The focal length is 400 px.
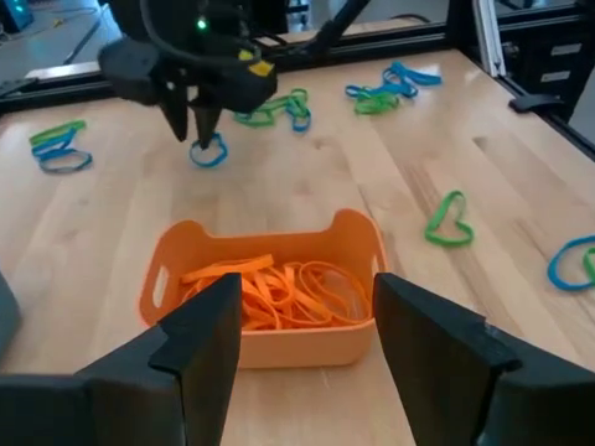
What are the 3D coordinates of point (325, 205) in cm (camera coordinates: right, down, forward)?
(2.6, -1.7, 38.8)

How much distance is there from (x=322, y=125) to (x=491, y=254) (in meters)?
0.256

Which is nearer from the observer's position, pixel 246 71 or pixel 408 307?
pixel 408 307

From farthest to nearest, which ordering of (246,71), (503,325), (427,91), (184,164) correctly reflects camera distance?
(427,91) > (184,164) > (246,71) > (503,325)

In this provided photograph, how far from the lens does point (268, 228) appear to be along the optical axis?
36.8 centimetres

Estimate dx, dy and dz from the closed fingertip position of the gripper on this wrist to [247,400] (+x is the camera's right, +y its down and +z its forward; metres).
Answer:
(-0.036, 0.092, 0.141)

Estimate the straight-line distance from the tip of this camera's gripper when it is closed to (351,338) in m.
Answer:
0.128

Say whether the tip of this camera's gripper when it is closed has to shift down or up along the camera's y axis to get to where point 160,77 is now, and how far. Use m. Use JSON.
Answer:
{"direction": "up", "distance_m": 0.141}

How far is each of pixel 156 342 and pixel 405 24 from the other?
767 millimetres

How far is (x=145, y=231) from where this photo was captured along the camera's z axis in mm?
377

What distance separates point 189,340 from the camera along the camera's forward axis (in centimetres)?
6.7

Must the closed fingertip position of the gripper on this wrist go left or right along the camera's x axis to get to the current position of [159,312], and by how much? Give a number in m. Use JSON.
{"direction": "left", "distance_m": 0.095}

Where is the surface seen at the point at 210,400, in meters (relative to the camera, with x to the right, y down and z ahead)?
(-0.016, 0.032, 0.071)

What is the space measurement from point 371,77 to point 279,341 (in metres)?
0.466

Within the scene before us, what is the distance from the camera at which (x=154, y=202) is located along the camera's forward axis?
1.341 ft

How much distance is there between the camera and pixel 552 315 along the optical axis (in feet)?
0.928

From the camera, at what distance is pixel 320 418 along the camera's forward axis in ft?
0.790

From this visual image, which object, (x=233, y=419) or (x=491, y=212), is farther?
(x=491, y=212)

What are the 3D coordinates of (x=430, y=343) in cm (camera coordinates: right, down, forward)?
(2.6, 2.4, 8.0)

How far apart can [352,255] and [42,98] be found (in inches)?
22.72

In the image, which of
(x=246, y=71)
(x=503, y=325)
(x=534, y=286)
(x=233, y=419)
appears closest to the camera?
(x=233, y=419)

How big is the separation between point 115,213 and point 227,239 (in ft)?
0.536

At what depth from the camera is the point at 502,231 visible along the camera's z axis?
345 mm

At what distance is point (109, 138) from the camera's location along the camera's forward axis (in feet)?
1.697

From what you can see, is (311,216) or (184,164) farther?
(184,164)

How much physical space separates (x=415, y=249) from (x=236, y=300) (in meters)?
0.272

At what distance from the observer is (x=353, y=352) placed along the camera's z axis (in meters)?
0.244
